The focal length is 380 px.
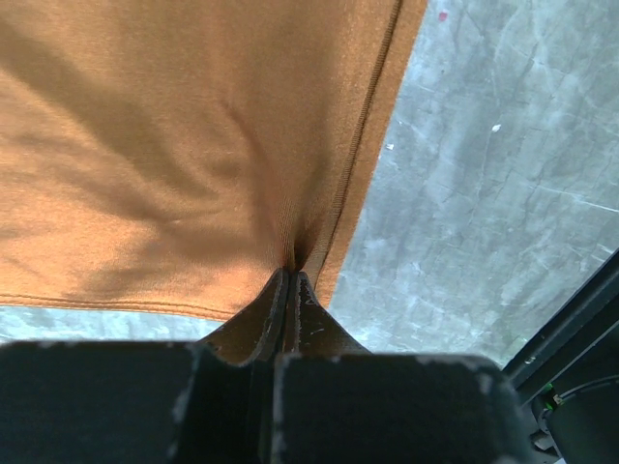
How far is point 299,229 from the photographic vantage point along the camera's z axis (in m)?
0.149

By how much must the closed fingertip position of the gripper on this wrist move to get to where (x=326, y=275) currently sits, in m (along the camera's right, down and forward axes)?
(0.014, 0.000, 0.016)

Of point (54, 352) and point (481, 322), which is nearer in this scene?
point (54, 352)

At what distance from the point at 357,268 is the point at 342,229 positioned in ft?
0.075

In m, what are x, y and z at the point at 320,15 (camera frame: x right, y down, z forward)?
(0.003, -0.060, 0.104)

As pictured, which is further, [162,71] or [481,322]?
[481,322]

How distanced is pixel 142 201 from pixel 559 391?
0.230 metres

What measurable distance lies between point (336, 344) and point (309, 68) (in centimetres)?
8.0

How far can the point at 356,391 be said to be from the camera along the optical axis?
0.031 metres

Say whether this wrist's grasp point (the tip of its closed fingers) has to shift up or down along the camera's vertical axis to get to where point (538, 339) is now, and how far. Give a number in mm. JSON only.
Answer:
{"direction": "down", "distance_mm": 38}

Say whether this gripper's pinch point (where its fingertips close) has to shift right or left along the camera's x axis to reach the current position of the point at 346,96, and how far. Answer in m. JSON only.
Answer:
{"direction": "right", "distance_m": 0.018}

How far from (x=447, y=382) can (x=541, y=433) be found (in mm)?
279

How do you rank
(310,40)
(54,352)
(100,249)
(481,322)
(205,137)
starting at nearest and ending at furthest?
(54,352)
(310,40)
(205,137)
(100,249)
(481,322)

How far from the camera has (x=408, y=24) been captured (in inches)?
4.21

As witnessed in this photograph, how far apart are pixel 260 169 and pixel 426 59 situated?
0.210 feet

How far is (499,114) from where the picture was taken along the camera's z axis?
4.87 inches

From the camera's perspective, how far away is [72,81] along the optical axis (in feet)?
0.378

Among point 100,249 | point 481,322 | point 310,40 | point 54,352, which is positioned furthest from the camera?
point 481,322

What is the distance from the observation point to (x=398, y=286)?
17.2 cm

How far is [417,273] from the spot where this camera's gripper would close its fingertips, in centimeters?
5.7

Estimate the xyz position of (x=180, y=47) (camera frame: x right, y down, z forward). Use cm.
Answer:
(-3.8, -5.5, 11.0)

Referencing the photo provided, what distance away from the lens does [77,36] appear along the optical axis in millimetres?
108

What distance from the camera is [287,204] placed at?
0.142 m

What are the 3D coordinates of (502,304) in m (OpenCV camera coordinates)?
(0.094, 0.034, 0.181)

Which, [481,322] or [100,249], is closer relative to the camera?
[100,249]

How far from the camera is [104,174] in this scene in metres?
0.135

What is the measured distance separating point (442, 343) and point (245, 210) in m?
0.127
